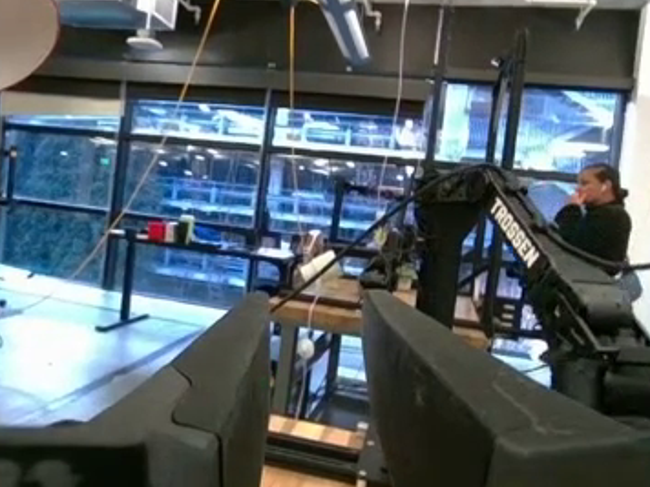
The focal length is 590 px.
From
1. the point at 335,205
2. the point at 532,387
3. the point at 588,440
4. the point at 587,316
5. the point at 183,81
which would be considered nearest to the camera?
the point at 588,440

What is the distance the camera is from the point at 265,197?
4.97 m

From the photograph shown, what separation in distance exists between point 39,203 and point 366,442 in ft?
16.66

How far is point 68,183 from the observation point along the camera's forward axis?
5132mm

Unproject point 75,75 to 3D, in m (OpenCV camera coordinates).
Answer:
(-2.291, -1.542, 5.171)

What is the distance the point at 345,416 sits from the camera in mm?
2957

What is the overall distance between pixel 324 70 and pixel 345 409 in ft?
9.78

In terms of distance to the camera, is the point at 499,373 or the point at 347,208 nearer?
the point at 499,373

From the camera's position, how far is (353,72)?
16.118 feet

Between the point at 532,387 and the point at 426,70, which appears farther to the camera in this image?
the point at 426,70

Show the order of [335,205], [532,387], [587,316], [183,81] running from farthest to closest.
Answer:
[183,81] → [335,205] → [587,316] → [532,387]

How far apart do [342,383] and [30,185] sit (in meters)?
3.57

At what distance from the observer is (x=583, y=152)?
4.69 meters

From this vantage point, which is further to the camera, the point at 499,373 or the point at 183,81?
the point at 183,81

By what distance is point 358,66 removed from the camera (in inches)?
193.26

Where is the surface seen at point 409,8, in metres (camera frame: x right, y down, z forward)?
(0.688, -1.935, 4.848)

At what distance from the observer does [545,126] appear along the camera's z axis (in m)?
4.74

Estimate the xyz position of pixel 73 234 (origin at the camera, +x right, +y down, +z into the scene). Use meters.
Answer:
(-2.254, -0.080, 5.115)

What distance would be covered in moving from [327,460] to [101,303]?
4644 mm

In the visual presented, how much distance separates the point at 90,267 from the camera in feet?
16.66

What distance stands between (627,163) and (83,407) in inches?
155.93

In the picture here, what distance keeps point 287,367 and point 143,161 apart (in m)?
3.40

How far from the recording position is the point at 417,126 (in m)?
4.87
